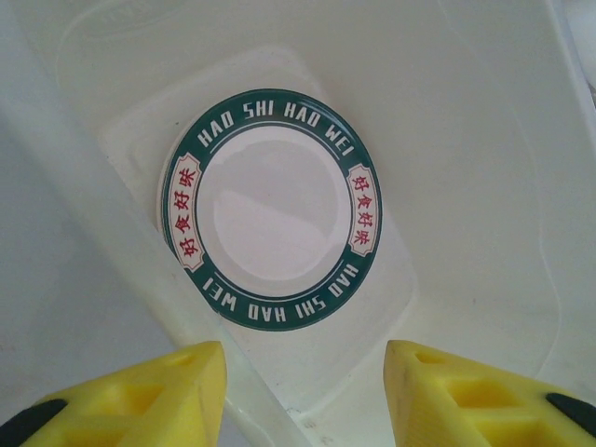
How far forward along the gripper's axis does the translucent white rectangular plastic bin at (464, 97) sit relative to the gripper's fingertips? 6.8 in along the approach axis.
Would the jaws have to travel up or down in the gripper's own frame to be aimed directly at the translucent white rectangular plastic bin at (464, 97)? Go up.
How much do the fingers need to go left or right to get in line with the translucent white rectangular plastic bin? Maybe 4.0 in right.
